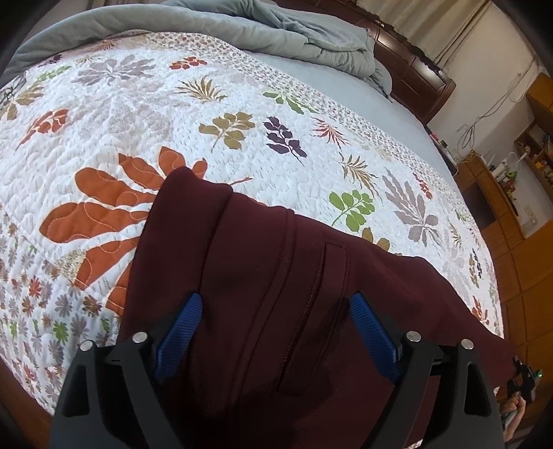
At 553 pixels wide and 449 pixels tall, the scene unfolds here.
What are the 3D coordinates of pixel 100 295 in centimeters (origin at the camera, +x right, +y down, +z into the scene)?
(-10.1, 3.5, 8.8)

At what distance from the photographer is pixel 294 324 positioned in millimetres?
106

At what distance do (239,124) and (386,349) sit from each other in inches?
9.85

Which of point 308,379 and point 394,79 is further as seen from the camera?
point 394,79

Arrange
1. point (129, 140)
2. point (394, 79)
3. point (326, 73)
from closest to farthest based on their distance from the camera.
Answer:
point (129, 140) < point (326, 73) < point (394, 79)

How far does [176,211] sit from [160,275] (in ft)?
0.129

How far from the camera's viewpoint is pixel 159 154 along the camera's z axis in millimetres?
156

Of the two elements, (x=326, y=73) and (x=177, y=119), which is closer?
(x=177, y=119)

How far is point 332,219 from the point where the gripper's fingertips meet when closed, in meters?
0.113

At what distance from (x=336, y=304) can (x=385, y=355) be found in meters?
0.052

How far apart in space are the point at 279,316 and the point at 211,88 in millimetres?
306

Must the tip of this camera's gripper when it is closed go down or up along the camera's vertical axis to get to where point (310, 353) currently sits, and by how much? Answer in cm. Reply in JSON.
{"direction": "down", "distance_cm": 3.2}

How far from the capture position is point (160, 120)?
0.569 feet

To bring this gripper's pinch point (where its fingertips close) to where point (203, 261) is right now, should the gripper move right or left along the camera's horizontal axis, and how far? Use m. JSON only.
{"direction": "left", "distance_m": 0.039}

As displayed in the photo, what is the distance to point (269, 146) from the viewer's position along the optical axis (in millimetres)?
226

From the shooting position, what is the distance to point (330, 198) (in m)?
0.229

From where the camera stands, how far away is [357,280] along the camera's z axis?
126mm

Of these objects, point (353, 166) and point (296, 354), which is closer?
point (296, 354)

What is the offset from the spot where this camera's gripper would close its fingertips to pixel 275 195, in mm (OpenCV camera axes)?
(0, -71, 62)

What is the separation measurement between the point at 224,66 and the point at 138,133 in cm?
28.8

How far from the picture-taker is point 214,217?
0.392 feet

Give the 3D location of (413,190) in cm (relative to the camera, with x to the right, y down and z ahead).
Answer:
(27.0, -8.7, 34.8)

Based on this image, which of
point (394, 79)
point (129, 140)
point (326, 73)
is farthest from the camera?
point (394, 79)

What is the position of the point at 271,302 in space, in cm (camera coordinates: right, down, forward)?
(-0.2, 3.5, 10.7)

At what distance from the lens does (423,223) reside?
29.4 cm

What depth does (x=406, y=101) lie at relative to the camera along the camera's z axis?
116.7cm

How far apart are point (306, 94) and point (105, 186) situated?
43.3 centimetres
